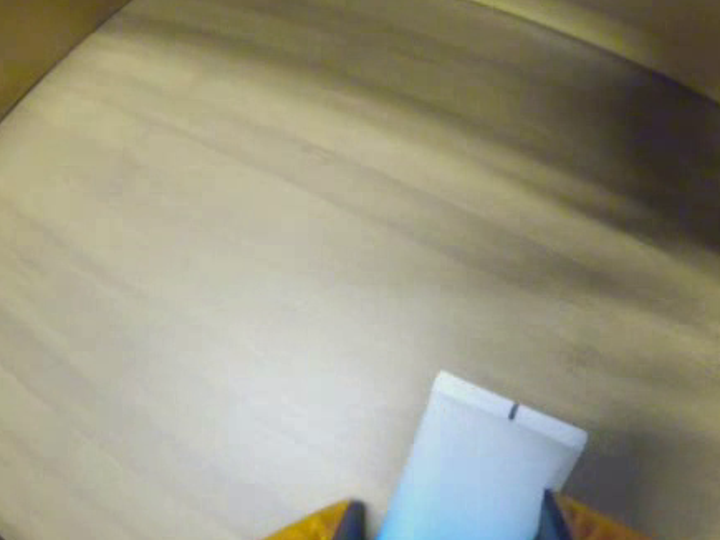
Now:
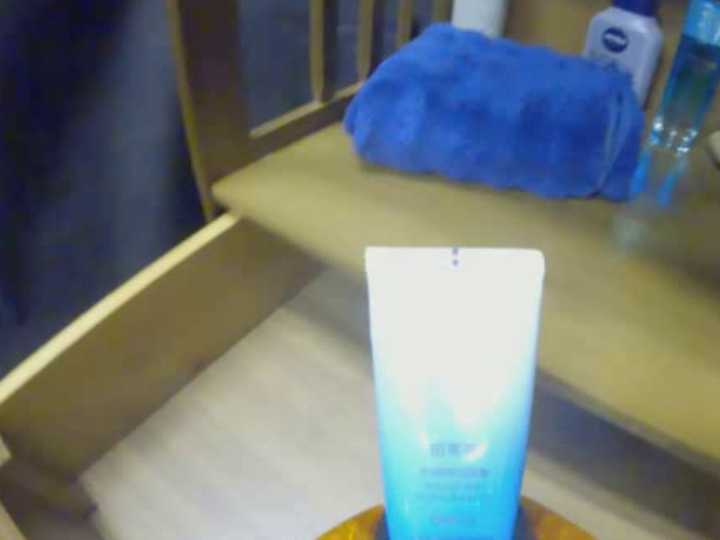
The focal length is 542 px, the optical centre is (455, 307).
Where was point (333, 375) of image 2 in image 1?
[154, 90]
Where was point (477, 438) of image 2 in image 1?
moved
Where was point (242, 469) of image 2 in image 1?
[26, 258]
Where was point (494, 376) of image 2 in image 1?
moved
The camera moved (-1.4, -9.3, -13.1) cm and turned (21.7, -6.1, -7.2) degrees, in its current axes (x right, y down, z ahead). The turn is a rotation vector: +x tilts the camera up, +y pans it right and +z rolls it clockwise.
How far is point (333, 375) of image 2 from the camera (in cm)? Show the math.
Same point in image 1: (154, 90)
Lens distortion: too large to triangulate
Estimated depth: about 36.0 cm
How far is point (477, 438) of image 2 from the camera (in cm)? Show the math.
Same point in image 1: it moved, so can't triangulate
Estimated depth: about 11.0 cm
